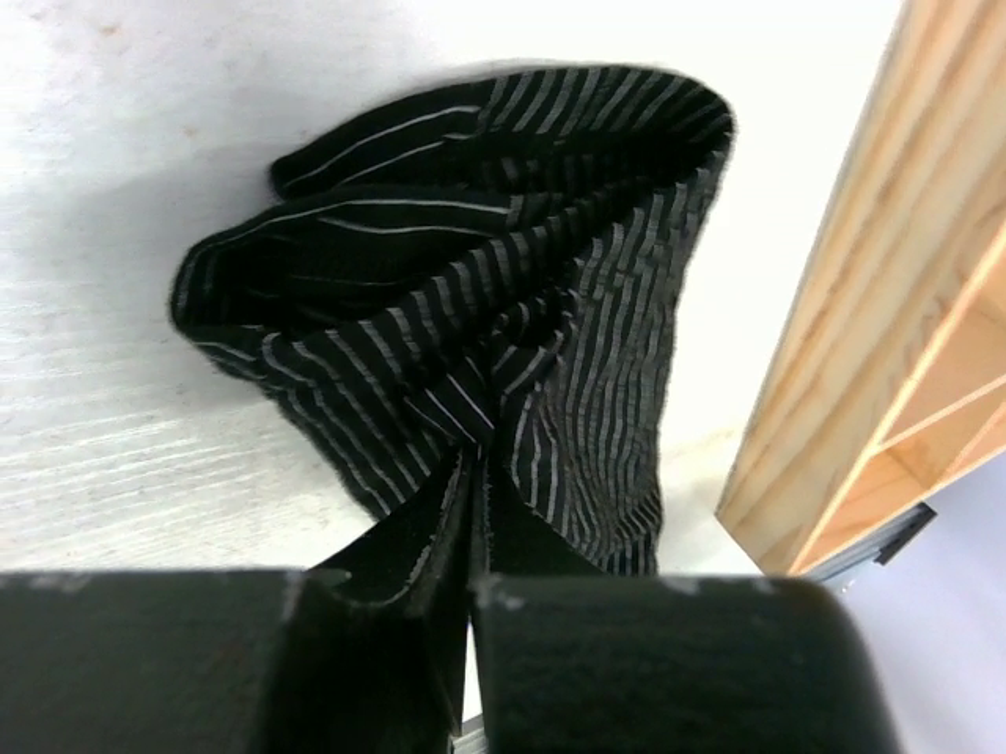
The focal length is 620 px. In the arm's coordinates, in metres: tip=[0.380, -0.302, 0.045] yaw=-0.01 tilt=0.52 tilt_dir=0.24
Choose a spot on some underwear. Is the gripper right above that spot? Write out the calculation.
Underwear: at (473, 300)
Spot straight below the gripper: (432, 384)
Offset right in the image ≈ 0.006 m
Offset up in the image ≈ 0.035 m
Image right, in the arm's axes = (cos(yaw), sin(yaw)) = (cos(-0.01), sin(-0.01)) = (1.000, -0.010)
Image up, in the arm's axes = (-sin(yaw), cos(yaw)) = (0.010, 1.000)
Move = offset right * image right + offset up * image up = 0.006 * (1.000, -0.010) + 0.035 * (0.010, 1.000) = (0.006, 0.035) m
Goal = tip + move = (0.380, -0.302) + (0.006, 0.035) = (0.386, -0.267) m
Length of the move = sqrt(0.006^2 + 0.035^2) = 0.036 m
Lined up (within 0.02 m)? 0.036 >= 0.02, so no
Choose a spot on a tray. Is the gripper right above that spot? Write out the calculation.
Tray: at (857, 347)
Spot straight below the gripper: (432, 384)
Offset right in the image ≈ 0.145 m
Offset up in the image ≈ -0.024 m, after correcting for the viewing angle (in raw pixels, the point is above the landing spot)
Image right, in the arm's axes = (cos(yaw), sin(yaw)) = (cos(-0.01), sin(-0.01)) = (1.000, -0.010)
Image up, in the arm's axes = (-sin(yaw), cos(yaw)) = (0.010, 1.000)
Move = offset right * image right + offset up * image up = 0.145 * (1.000, -0.010) + (-0.024) * (0.010, 1.000) = (0.145, -0.025) m
Goal = tip + move = (0.380, -0.302) + (0.145, -0.025) = (0.525, -0.327) m
Length of the move = sqrt(0.145^2 + (-0.025)^2) = 0.147 m
Lined up (within 0.02 m)? 0.147 >= 0.02, so no
